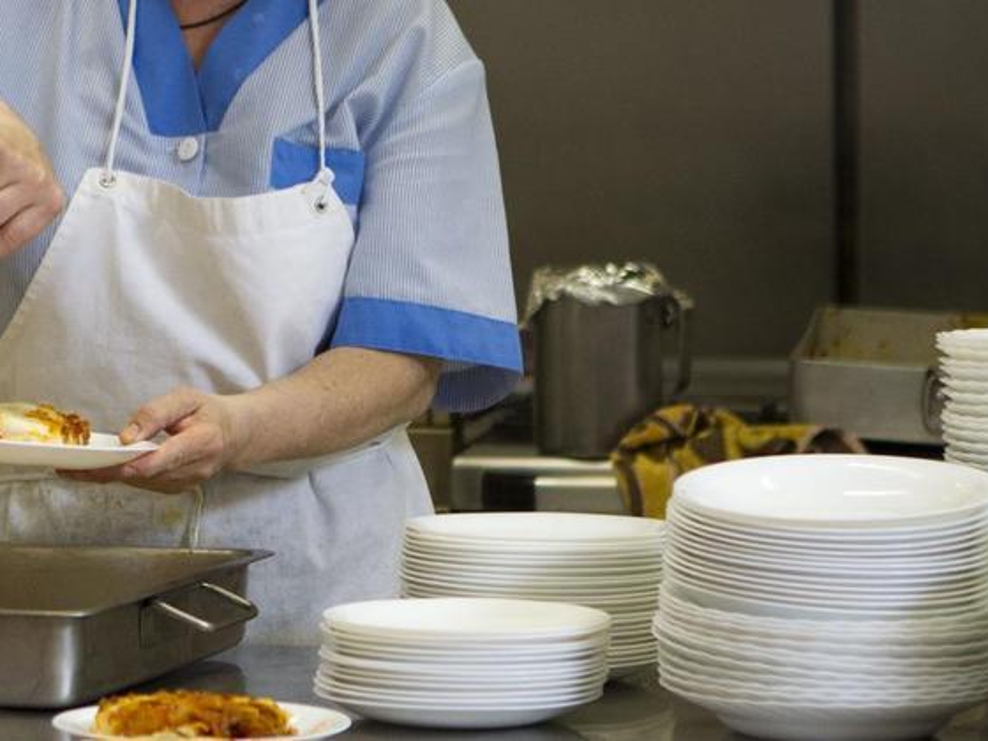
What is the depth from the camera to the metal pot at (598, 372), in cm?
501.1
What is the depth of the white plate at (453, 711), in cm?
346.0
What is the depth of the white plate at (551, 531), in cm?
372.2
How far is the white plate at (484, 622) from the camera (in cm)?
352.7
